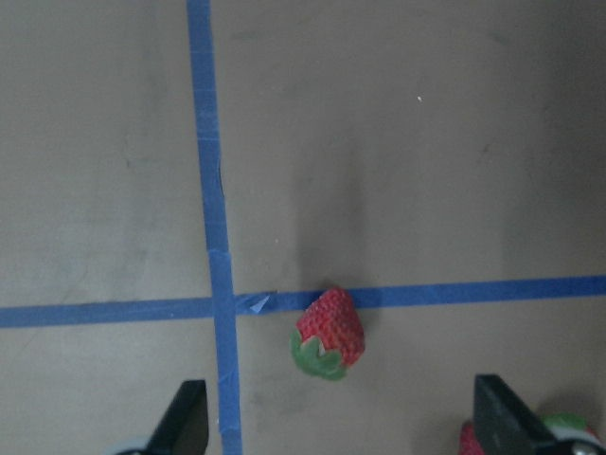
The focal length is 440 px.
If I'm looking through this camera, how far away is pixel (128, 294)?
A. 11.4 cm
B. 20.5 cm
B
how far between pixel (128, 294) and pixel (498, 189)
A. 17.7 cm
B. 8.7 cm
A
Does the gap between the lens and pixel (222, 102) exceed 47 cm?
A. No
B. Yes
A
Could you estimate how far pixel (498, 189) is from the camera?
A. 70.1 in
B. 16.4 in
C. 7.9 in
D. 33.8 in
C
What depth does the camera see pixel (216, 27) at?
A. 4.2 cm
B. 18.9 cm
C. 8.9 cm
B
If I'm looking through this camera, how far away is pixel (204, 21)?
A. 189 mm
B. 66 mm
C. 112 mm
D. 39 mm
A
